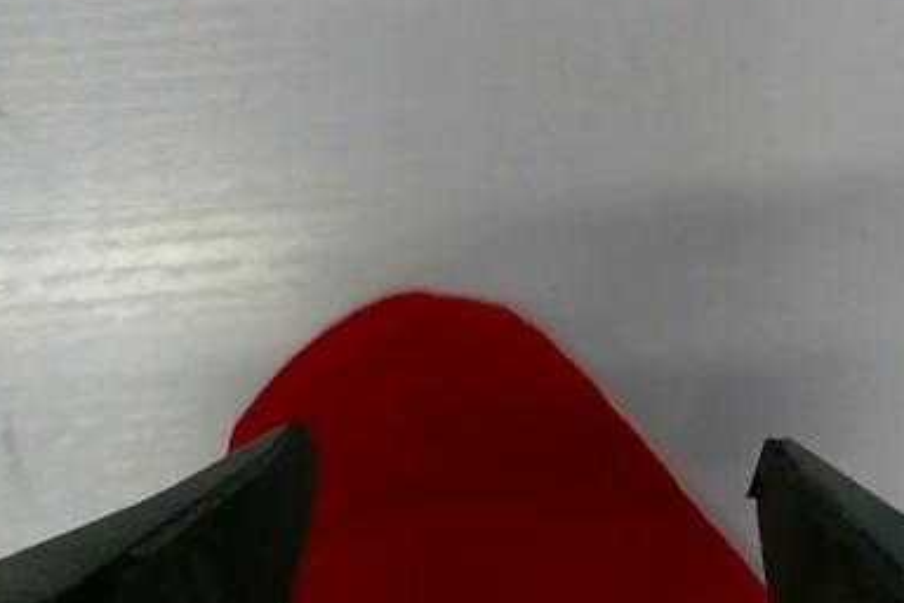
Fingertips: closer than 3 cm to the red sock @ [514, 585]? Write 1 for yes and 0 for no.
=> 0
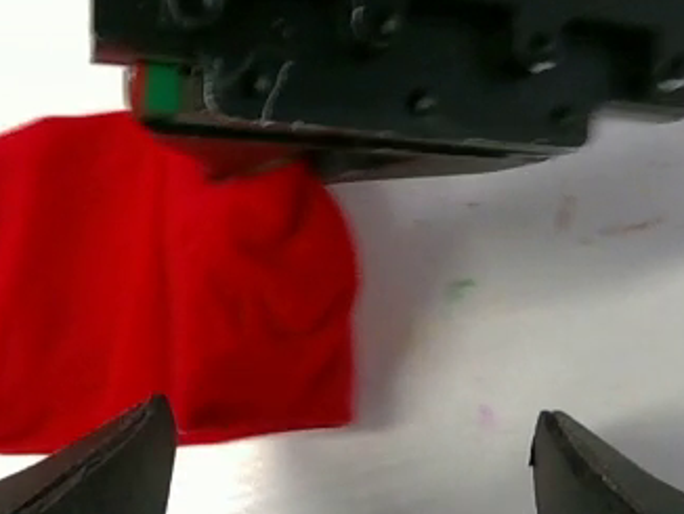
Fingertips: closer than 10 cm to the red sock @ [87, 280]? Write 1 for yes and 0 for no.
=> 1
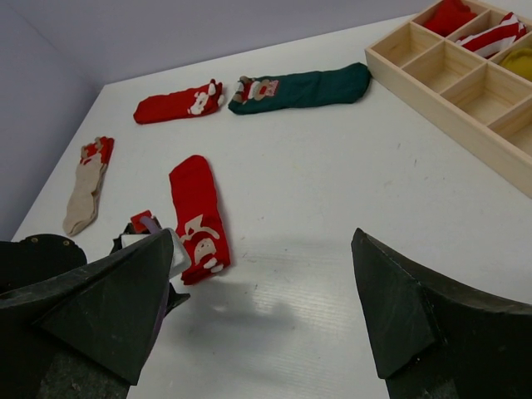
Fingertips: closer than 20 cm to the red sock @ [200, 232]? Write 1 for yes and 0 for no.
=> 0
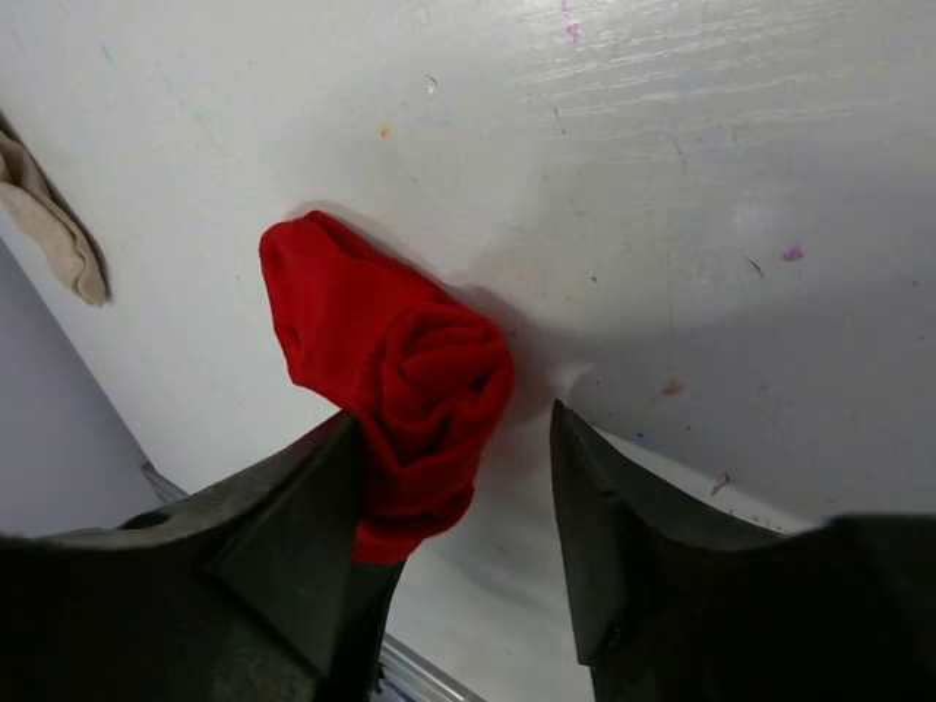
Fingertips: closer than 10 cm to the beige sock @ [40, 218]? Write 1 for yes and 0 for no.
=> 0
